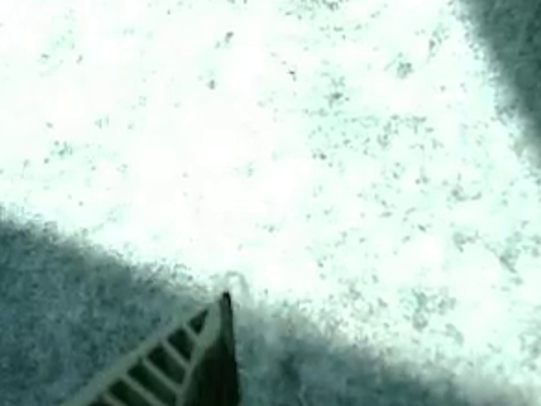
(1) Is the spot at pixel x=471, y=19 at a shallower depth than the spot at pixel x=209, y=13? Return a boolean.
Solution: True
(2) depth from camera for the spot at pixel x=159, y=214
I need it in mm.
Solution: 193mm
(3) what's the gap in depth from the spot at pixel x=519, y=342 to the spot at pixel x=213, y=106
I need it in mm.
Solution: 53mm
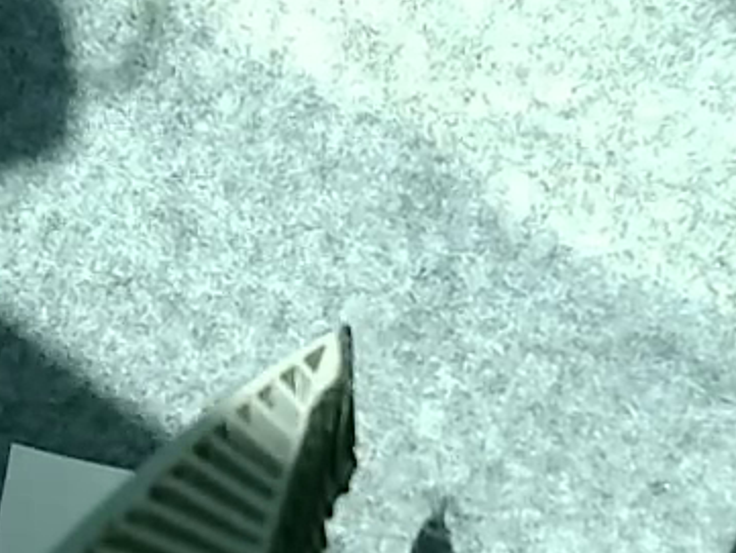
(4) Is the spot at pixel x=673, y=521 at a shallower depth than the spot at pixel x=17, y=3? Return a boolean.
Solution: True
(5) depth from camera for the spot at pixel x=186, y=164
I need it in mm.
Solution: 193mm
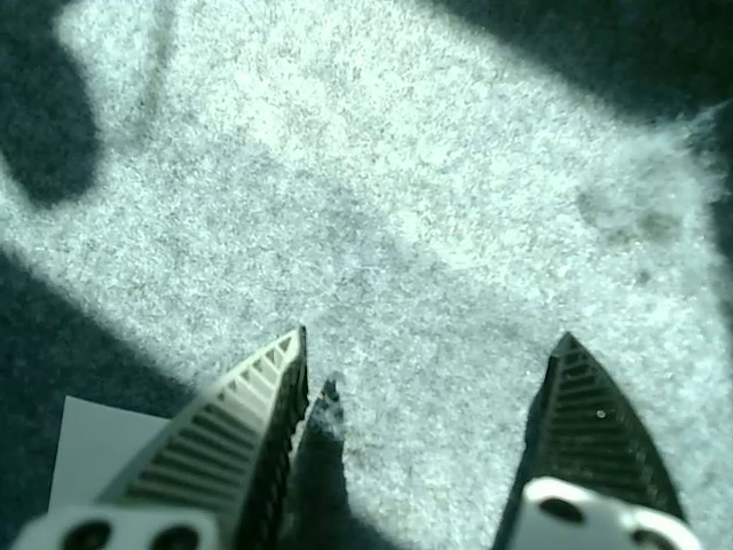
(6) depth from camera for the spot at pixel x=268, y=340
I need it in mm.
Solution: 151mm
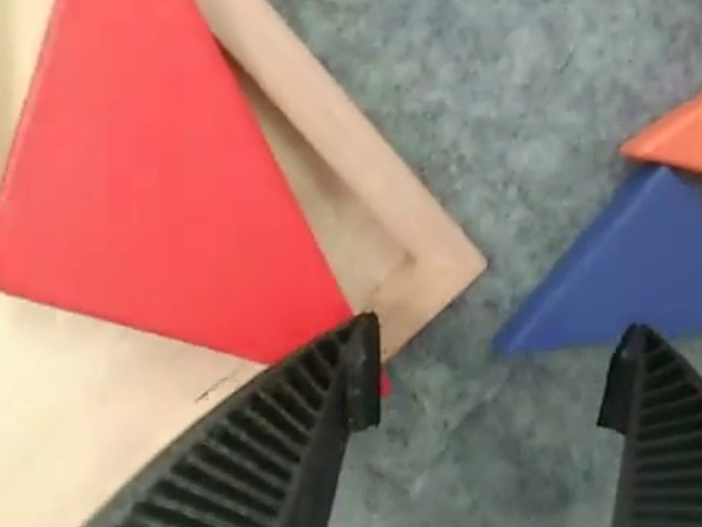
(7) depth from camera for the spot at pixel x=293, y=32
I need it in mm.
Solution: 127mm
